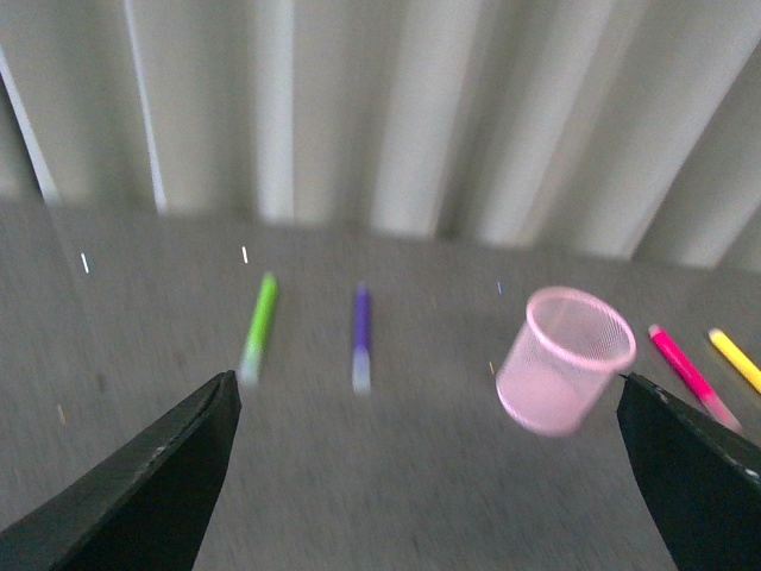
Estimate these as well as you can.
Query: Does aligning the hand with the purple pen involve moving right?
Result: No
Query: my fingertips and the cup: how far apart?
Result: 37.7 cm
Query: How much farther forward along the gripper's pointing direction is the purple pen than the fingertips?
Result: 27.1 cm
